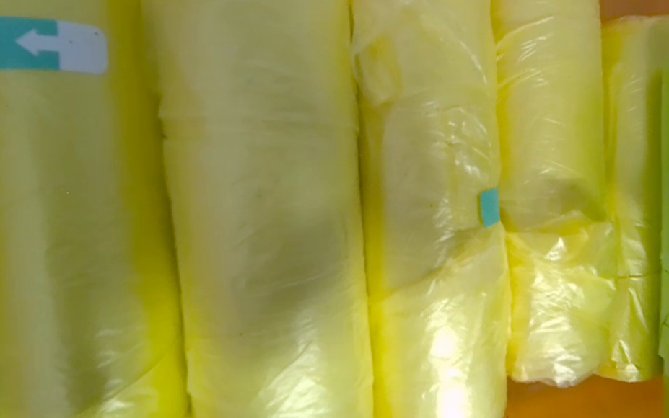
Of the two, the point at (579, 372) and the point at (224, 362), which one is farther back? point at (579, 372)
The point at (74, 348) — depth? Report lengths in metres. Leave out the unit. 0.119
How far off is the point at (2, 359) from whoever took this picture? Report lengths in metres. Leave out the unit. 0.120
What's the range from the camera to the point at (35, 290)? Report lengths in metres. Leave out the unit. 0.117
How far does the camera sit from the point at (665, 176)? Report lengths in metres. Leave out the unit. 0.146
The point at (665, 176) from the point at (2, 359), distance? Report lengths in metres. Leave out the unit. 0.188
